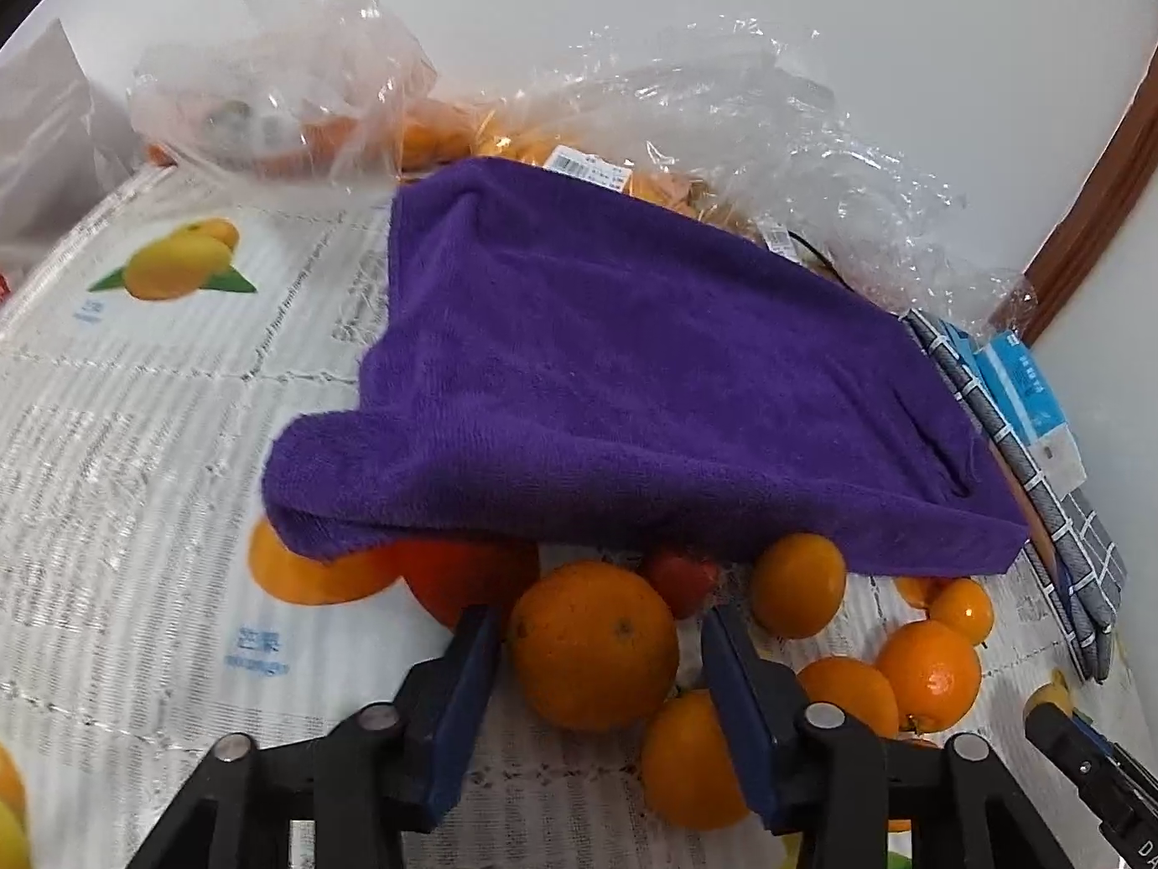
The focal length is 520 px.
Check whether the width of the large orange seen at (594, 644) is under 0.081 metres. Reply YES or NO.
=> YES
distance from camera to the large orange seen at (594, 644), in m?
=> I'd say 0.107 metres.
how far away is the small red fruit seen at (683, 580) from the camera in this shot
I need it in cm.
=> Roughly 14.0 centimetres from the viewpoint.
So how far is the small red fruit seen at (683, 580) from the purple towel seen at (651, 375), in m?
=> I'd say 0.107 metres.
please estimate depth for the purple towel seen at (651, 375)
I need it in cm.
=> The depth is 21.8 centimetres.
